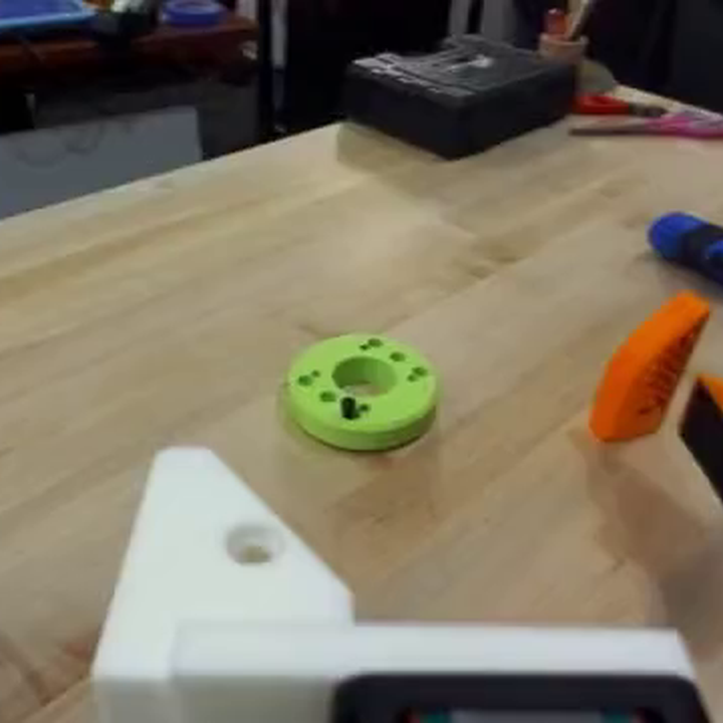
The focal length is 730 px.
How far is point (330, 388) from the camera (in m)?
0.42
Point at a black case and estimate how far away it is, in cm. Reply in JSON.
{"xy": [456, 99], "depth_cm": 72.1}
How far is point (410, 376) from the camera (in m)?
0.43
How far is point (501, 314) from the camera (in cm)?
52.8
